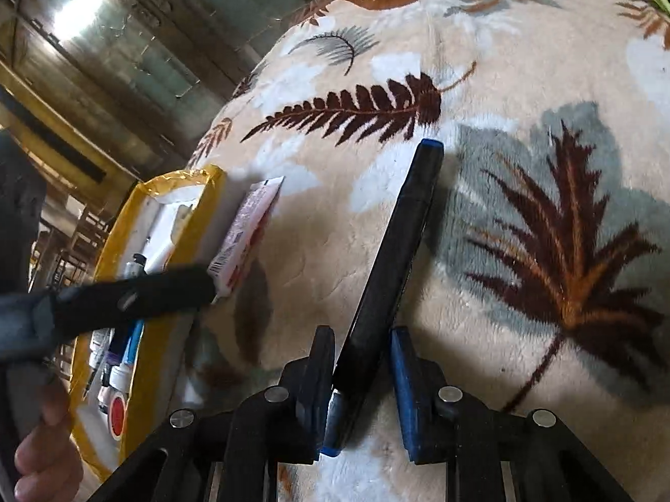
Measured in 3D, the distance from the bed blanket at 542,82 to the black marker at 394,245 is 13.0 centimeters.
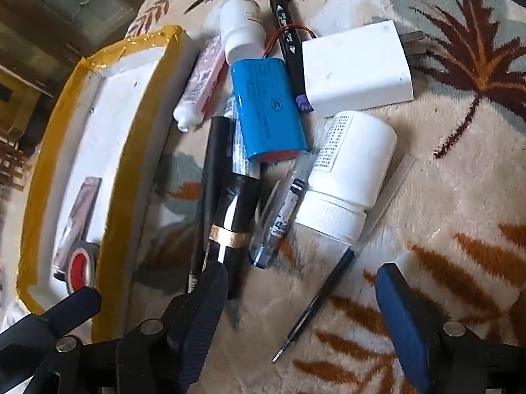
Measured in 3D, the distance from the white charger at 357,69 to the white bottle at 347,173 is 5.8 centimeters.
